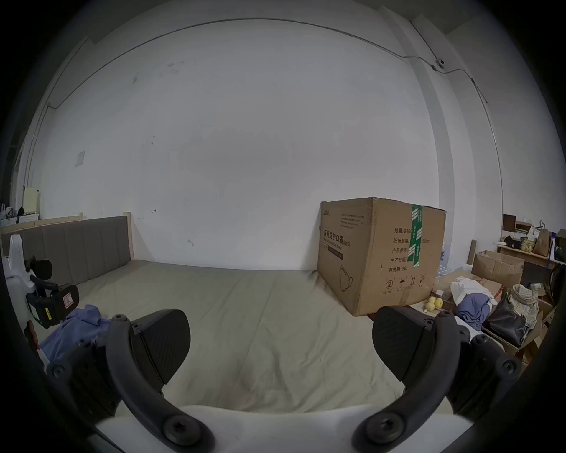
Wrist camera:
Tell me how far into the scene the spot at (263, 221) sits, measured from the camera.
1140 mm
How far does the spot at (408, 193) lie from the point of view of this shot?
1256 mm
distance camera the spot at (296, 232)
1175 mm
